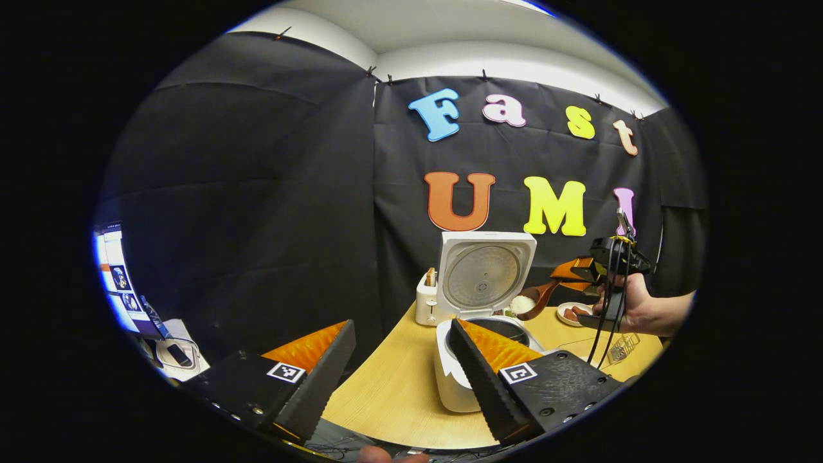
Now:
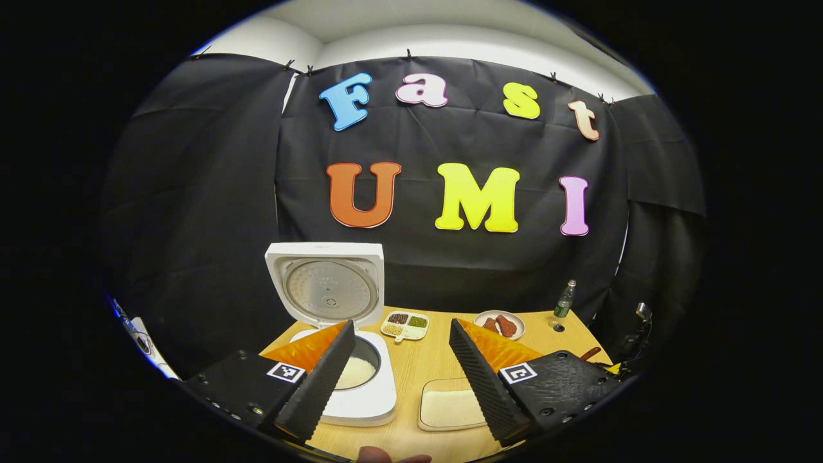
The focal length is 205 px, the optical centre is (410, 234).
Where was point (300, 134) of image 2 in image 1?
[394, 141]
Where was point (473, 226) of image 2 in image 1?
[553, 231]
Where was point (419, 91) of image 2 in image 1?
[502, 111]
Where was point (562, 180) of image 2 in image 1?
[615, 191]
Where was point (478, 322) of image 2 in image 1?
[557, 313]
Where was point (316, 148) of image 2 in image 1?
[412, 156]
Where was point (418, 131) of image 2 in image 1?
[505, 147]
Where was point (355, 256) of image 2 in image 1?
[520, 241]
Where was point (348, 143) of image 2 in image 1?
[443, 153]
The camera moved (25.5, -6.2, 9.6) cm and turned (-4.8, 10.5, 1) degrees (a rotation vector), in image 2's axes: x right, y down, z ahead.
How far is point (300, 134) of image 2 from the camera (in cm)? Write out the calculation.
Match in image 1: (394, 141)
Lens distortion: too large to triangulate
Depth ≈ 73.8 cm
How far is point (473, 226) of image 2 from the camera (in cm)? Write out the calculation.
Match in image 1: (553, 231)
Lens distortion: too large to triangulate
Depth ≈ 79.0 cm
